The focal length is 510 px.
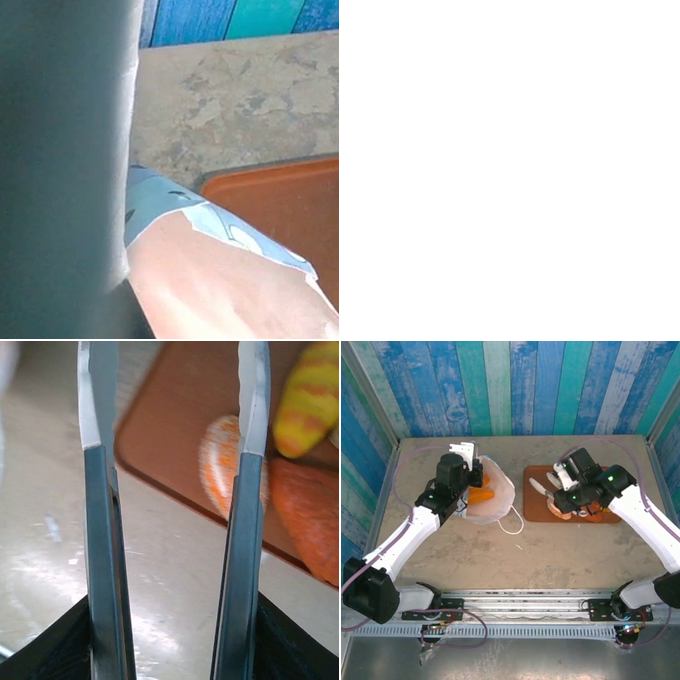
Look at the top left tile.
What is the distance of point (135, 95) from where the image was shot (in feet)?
1.660

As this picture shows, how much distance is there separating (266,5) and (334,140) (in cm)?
18.3

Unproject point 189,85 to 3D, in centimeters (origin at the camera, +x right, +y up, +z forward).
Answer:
(2.1, 8.8, 53.1)

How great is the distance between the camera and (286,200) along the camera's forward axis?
46.0cm

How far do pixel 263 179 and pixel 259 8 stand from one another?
23.7cm

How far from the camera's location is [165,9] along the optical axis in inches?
21.51

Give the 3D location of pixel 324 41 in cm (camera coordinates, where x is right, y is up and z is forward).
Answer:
(18.4, 15.4, 62.5)

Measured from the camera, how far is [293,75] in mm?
573

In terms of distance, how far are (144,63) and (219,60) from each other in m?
0.087

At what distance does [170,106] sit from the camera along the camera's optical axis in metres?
0.508

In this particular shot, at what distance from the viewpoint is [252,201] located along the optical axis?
1.478 feet

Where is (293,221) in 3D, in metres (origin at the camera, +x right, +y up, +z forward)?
(0.102, -0.042, 0.447)

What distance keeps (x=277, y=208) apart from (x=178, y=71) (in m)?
0.183

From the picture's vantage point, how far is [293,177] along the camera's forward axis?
18.78 inches

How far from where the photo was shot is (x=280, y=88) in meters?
0.557

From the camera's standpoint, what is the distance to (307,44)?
2.018 ft
